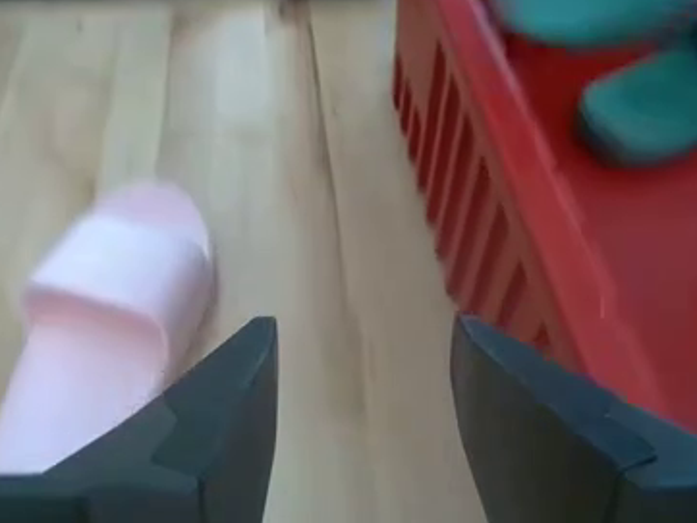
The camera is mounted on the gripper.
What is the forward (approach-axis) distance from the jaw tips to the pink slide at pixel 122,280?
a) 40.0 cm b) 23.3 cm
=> b)
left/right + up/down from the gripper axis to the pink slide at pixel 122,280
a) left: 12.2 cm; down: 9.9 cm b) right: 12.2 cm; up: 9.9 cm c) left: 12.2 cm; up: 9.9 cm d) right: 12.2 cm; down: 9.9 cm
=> a)
